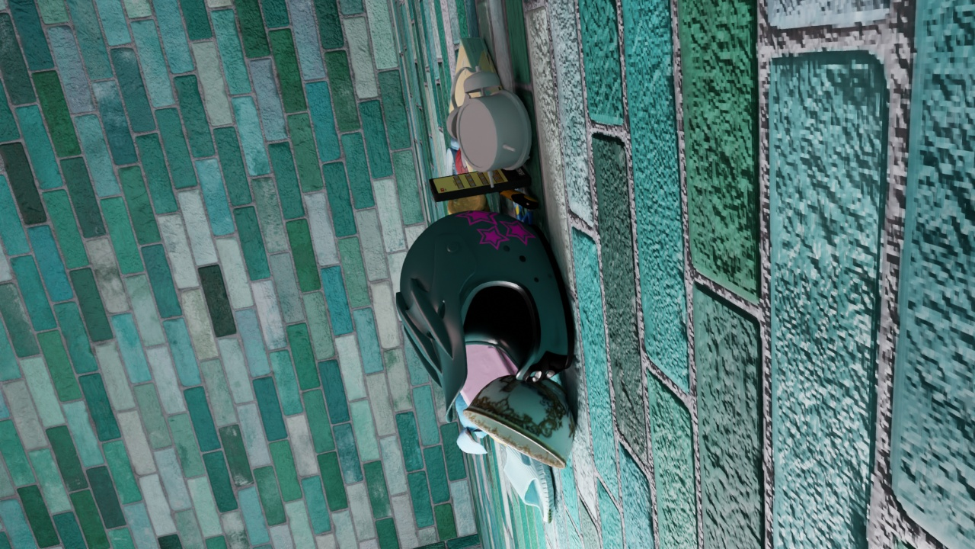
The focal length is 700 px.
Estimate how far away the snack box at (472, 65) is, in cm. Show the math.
Endpoints: (471, 37), (455, 140)
Physical size ≈ 16.1 cm
Size in pixels = sqrt((471 - 455)^2 + (140 - 37)^2) = 104 px
Distance from the camera = focal length * physical size / size in pixels = 700 * 16.1 / 104 = 108.4 cm
